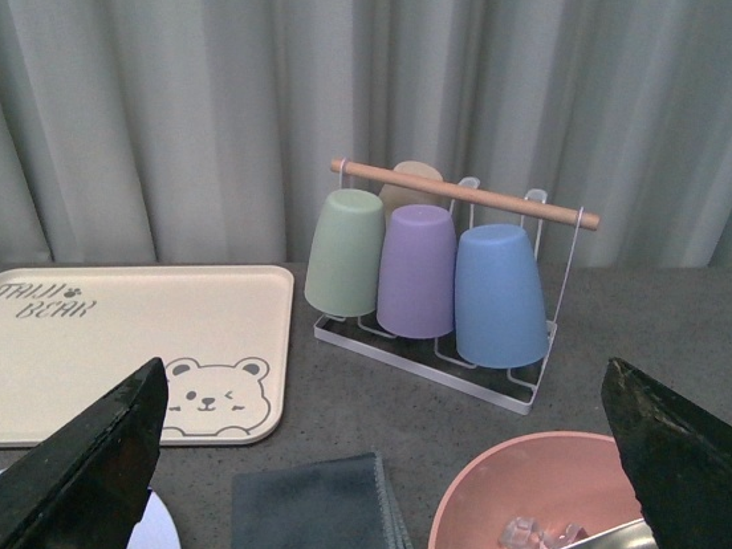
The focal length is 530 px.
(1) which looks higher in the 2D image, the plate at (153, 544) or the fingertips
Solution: The fingertips.
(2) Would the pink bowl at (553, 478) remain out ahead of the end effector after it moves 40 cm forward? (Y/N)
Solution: N.
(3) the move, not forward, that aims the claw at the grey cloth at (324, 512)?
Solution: 1.4 cm left, 28.2 cm down.
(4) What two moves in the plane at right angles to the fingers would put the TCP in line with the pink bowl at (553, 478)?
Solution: 13.5 cm right, 22.6 cm down.
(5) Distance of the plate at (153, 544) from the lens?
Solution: 34.6 cm.
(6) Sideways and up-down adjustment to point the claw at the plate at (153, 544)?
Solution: 12.7 cm left, 27.0 cm down.
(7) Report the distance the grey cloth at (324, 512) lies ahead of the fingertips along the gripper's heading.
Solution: 15.8 cm.
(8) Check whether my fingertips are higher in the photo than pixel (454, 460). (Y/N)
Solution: Y.
